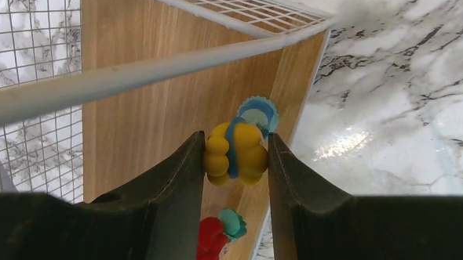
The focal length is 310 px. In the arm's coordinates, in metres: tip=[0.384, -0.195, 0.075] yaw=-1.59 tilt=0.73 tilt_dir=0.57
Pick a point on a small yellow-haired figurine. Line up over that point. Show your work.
Small yellow-haired figurine: pixel (235, 152)
Spot straight below the gripper: (236, 139)
Error right in the picture ≈ 0.007 m
Error up in the picture ≈ 0.000 m
Picture right, in the arm's axes = (cos(yaw), sin(yaw)) = (cos(-1.59), sin(-1.59)) = (-0.019, -1.000)
Picture up, in the arm's axes = (-sin(yaw), cos(yaw)) = (1.000, -0.019)
Move = error right × picture right + error up × picture up = 0.007 × (-0.019, -1.000) + 0.000 × (1.000, -0.019) = (0.000, -0.007) m
Target = tip + move = (0.384, -0.195) + (0.000, -0.007) = (0.384, -0.202) m
Length of the move = √(0.000² + (-0.007)²) = 0.007 m
Lined up before moving (within 0.02 m)? 0.007 < 0.02, so yes
